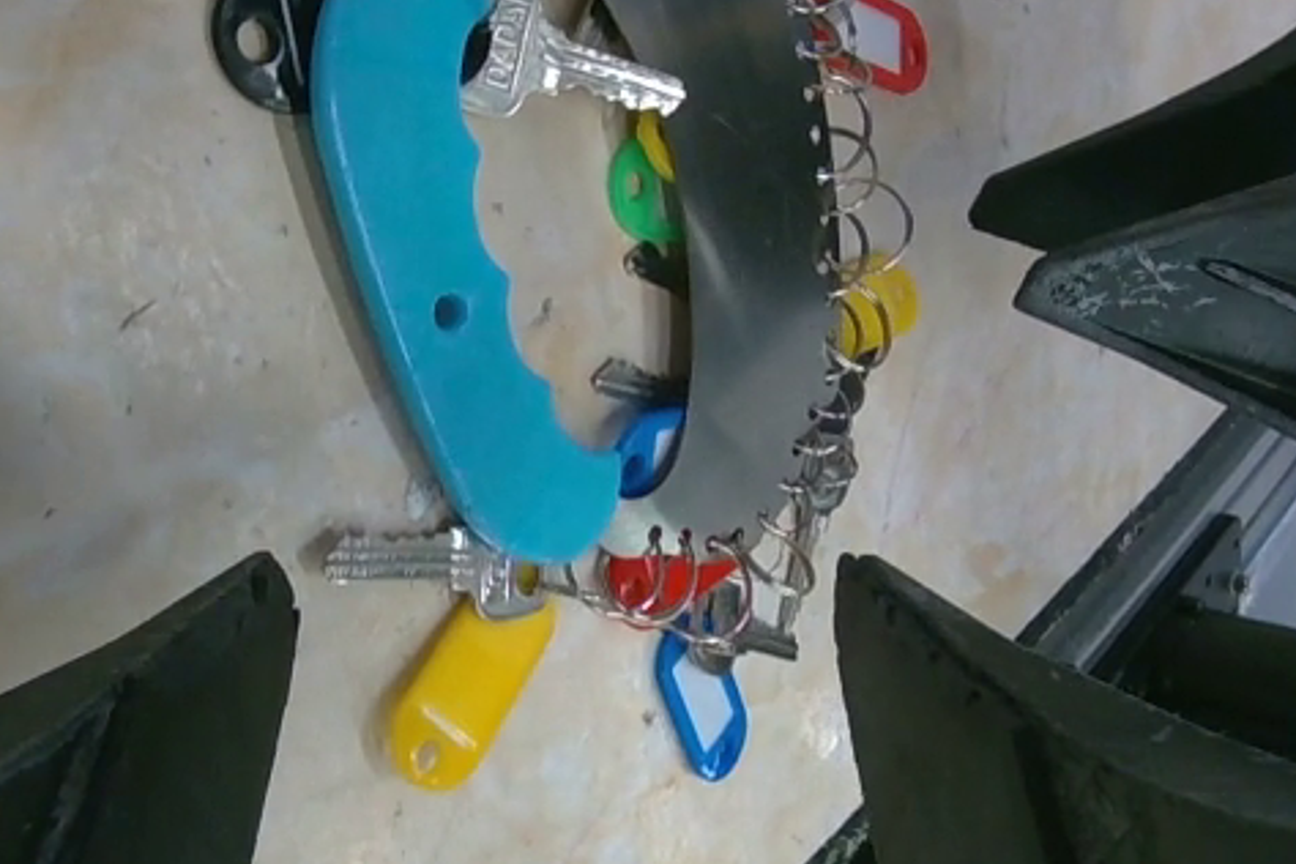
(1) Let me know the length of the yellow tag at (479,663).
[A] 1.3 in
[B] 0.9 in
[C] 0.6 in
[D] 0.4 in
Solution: A
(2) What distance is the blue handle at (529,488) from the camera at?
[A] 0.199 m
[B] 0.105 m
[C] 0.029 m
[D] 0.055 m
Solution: A
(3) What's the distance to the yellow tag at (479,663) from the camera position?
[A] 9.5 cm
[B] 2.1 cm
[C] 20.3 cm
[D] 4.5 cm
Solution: C
